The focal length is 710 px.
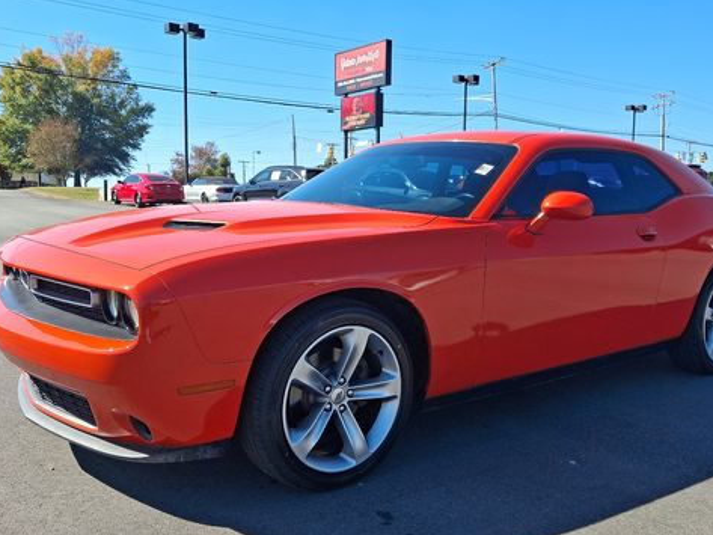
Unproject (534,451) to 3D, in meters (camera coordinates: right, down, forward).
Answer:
(0.85, 0.88, 3.34)

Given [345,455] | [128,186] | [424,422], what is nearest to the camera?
[345,455]

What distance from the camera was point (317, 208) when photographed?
3.55 m

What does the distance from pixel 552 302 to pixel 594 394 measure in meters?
1.10

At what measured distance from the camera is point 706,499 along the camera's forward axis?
9.39 feet

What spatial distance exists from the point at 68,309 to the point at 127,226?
528 mm

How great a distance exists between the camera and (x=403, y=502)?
9.18ft

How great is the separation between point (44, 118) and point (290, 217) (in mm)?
70254

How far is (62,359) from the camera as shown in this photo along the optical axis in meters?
2.57

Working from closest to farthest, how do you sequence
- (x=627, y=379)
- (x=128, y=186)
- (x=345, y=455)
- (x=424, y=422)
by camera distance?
(x=345, y=455)
(x=424, y=422)
(x=627, y=379)
(x=128, y=186)

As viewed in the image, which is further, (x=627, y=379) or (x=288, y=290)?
(x=627, y=379)

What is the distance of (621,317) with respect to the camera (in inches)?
153

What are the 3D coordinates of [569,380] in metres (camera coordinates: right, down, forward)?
(1.37, 0.73, 4.50)

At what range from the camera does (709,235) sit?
4433 millimetres

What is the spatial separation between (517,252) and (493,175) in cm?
44

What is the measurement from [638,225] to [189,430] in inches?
109

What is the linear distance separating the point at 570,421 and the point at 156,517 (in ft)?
7.23

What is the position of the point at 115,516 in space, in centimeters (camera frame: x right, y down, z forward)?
(-91, 94, 267)

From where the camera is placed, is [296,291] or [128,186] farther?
[128,186]

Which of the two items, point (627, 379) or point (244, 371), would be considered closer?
point (244, 371)

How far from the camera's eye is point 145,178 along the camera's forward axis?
29760 millimetres

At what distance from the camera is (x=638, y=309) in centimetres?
399

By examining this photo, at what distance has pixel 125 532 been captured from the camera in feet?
8.38
